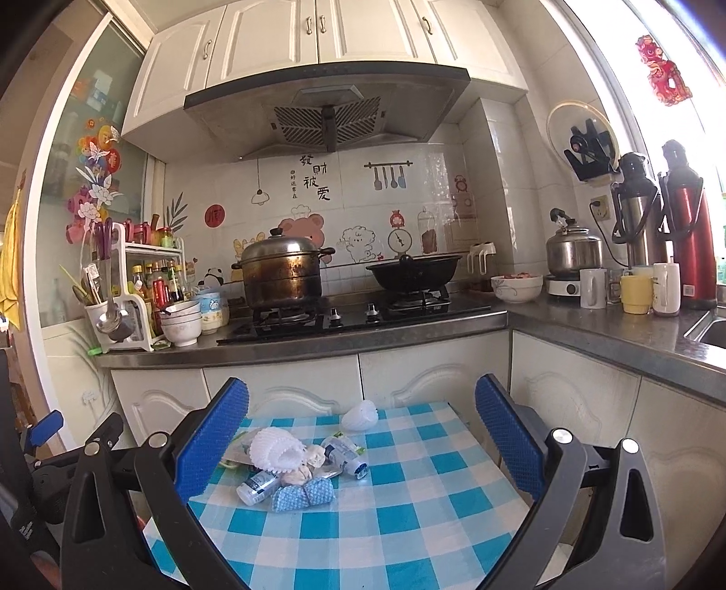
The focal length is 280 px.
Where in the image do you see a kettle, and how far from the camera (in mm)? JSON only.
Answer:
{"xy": [574, 247], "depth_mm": 631}

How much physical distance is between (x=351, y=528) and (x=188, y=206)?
134.3 cm

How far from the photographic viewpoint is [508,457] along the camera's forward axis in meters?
0.08

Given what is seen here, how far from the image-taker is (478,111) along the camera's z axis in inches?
35.74

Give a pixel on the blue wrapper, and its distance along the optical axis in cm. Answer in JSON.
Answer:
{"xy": [301, 495], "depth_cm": 33.8}

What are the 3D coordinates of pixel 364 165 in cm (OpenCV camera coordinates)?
(-0.2, -58.8, 111.5)

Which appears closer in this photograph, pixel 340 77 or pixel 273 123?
pixel 340 77

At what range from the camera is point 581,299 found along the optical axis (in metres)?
0.55

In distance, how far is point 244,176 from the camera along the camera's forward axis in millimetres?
1073

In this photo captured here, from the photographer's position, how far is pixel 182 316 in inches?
24.54

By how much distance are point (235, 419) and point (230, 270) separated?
116.3cm

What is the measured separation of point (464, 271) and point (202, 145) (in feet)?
4.32

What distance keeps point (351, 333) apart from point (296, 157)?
0.88m

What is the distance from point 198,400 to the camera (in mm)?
631

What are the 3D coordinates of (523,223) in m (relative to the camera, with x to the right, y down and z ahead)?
(0.614, -0.302, 0.931)

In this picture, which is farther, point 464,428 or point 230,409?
point 464,428

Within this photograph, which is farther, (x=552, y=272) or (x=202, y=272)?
(x=202, y=272)

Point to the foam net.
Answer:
(274, 452)

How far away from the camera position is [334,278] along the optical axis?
1.15 metres

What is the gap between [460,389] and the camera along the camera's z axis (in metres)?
0.69
